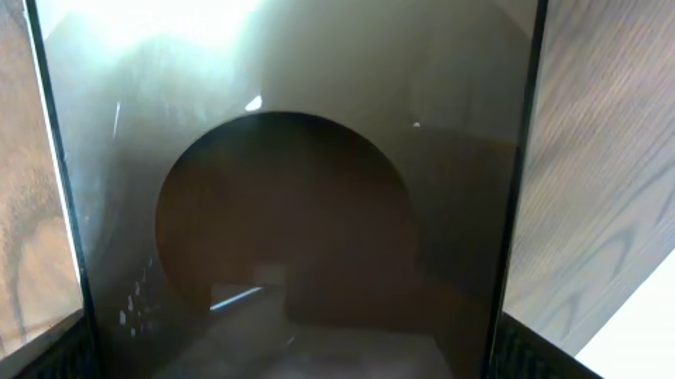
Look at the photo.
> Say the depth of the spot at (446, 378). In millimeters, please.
about 86mm
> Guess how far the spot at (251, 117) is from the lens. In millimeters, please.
about 68mm
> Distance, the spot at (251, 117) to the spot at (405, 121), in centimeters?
about 2.3cm
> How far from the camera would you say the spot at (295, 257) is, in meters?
about 0.076m
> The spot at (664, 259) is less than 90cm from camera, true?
yes
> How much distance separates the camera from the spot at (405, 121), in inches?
about 2.7in
